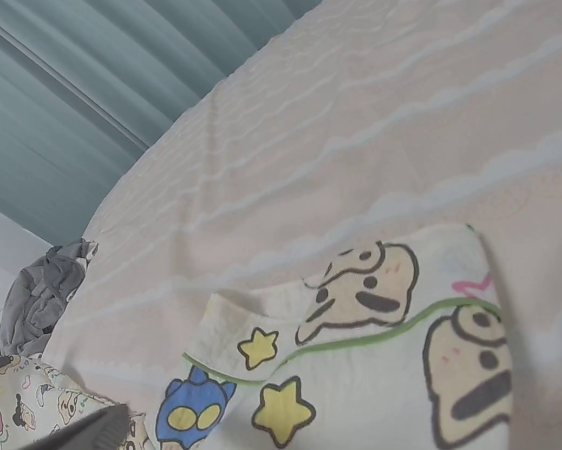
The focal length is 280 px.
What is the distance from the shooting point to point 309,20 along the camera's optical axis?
0.610m

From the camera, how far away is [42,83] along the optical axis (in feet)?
3.553

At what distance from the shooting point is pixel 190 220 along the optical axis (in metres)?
0.286

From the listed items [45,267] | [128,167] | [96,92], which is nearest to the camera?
[45,267]

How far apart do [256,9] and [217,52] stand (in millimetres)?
239

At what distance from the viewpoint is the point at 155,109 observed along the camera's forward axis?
127.5 cm

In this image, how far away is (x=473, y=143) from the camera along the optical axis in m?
0.128

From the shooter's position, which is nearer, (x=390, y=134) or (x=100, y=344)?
(x=390, y=134)

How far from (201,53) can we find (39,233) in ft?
6.980

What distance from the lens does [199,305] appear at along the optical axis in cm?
18.5

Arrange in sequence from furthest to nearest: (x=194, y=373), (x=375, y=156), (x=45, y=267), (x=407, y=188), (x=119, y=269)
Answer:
(x=45, y=267) > (x=119, y=269) > (x=375, y=156) > (x=407, y=188) > (x=194, y=373)

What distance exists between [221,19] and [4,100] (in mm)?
1335

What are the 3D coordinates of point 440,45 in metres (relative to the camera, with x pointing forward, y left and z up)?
(0.200, -0.133, 0.150)

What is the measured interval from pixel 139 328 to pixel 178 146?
1.704 feet

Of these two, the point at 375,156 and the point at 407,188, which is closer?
the point at 407,188

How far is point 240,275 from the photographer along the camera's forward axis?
179 millimetres

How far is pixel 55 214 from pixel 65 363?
2.047m

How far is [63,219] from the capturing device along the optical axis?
1808 millimetres

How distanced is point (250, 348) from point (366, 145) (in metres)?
0.142

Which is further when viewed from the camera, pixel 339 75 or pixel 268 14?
pixel 268 14

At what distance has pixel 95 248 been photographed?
646 mm

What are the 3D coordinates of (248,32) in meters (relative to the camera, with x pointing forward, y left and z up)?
(1.046, 0.112, 0.793)

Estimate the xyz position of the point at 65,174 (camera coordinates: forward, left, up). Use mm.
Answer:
(1495, 1368, 372)
